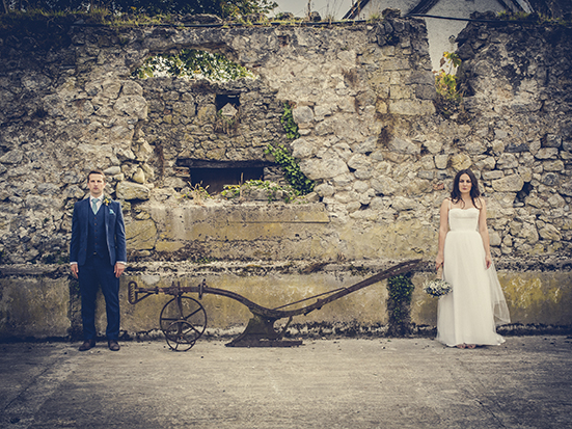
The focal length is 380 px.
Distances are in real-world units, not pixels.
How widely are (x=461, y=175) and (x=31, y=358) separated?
16.1 ft

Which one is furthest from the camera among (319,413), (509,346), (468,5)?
(468,5)

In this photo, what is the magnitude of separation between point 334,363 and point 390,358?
1.96ft

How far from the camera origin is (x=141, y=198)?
4763 mm

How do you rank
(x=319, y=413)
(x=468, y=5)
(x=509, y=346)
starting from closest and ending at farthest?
(x=319, y=413), (x=509, y=346), (x=468, y=5)

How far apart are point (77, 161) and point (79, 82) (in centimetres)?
96

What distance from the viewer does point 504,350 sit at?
403 cm

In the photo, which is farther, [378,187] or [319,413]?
[378,187]

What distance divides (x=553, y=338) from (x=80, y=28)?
6772 mm

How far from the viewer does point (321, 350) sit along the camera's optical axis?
411cm

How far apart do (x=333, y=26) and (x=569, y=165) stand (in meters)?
3.51

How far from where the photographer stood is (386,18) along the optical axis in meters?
4.80

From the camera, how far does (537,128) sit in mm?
4834

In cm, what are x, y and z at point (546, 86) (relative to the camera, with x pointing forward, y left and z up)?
(484, -335, 164)

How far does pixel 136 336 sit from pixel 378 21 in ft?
15.9

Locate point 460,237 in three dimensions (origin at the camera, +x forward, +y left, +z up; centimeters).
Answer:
(413, -190, -25)

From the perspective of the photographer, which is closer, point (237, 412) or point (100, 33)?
point (237, 412)

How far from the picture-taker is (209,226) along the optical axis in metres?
4.72

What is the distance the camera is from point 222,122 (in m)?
5.36

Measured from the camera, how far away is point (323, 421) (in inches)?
108

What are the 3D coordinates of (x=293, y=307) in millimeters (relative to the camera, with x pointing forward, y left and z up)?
(4487, -87, -1099)

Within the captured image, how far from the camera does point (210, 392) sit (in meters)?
3.20
